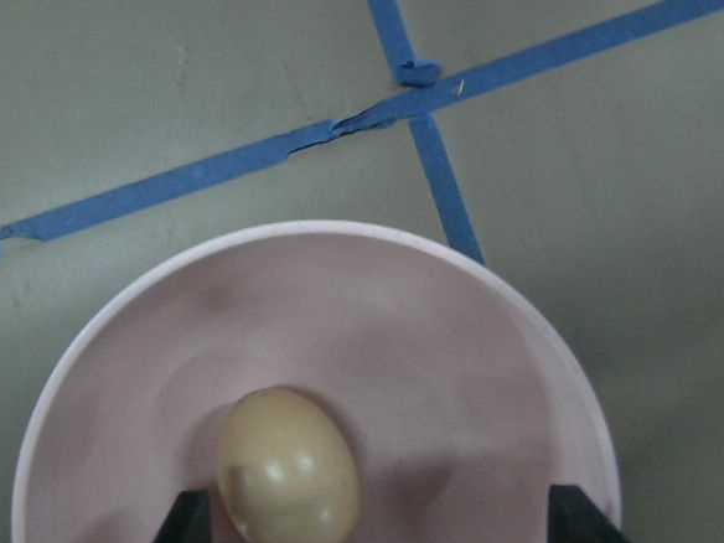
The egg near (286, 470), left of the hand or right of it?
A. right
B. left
B. left
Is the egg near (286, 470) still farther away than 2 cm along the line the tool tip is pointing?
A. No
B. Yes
A. No
